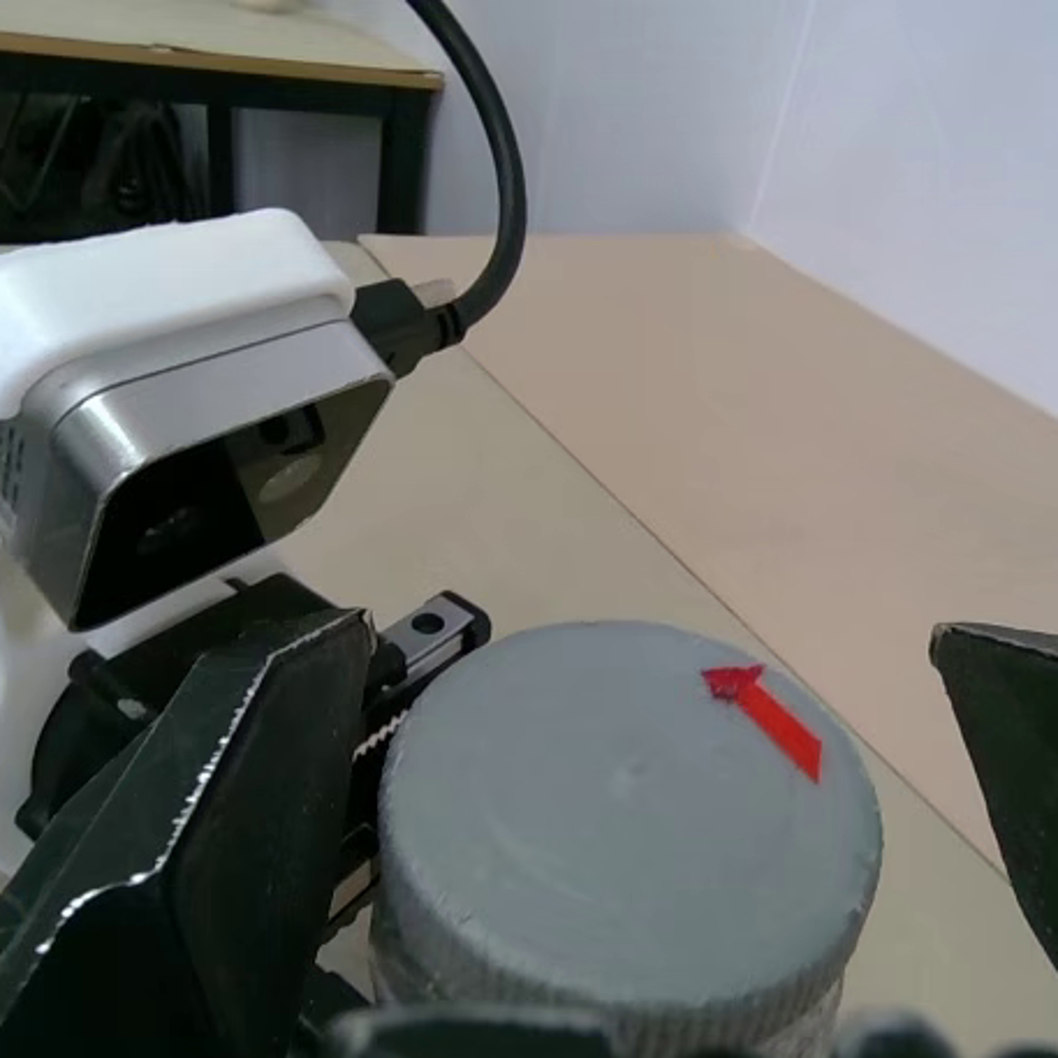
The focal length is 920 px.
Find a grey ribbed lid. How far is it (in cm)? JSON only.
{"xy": [607, 843], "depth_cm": 8.1}
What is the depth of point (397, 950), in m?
0.08
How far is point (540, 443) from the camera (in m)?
0.49
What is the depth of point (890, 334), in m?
0.75
